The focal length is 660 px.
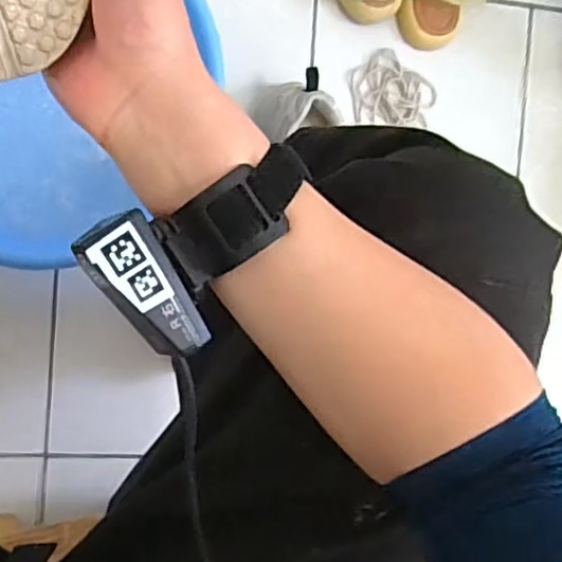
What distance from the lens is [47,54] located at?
0.946ft

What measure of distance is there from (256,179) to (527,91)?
31.05 inches

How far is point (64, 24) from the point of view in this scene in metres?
0.29

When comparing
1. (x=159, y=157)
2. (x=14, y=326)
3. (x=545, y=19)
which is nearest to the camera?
(x=159, y=157)

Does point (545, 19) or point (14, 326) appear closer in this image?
point (14, 326)

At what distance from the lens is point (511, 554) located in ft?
0.86

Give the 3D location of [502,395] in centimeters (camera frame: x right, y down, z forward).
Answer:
(9.0, 4.9, 30.1)

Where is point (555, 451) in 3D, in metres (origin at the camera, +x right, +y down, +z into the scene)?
(0.110, 0.071, 0.297)

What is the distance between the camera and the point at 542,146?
38.98 inches

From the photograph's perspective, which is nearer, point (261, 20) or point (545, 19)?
point (261, 20)

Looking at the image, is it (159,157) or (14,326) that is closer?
(159,157)

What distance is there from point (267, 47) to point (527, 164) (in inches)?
15.62

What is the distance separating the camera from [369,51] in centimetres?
88.2

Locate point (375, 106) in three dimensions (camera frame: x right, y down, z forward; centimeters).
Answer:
(11.1, -22.1, 88.1)

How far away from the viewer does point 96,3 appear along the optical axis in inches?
11.19

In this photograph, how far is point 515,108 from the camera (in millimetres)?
932

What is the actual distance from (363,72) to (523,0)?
25.9cm

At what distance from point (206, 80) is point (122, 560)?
31.0 cm

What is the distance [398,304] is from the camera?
0.963 feet

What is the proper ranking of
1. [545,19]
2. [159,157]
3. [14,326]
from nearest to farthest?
1. [159,157]
2. [14,326]
3. [545,19]

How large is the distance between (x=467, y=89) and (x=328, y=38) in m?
0.19

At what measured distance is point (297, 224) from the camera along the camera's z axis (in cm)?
29.3

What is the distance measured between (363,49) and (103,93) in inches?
25.72
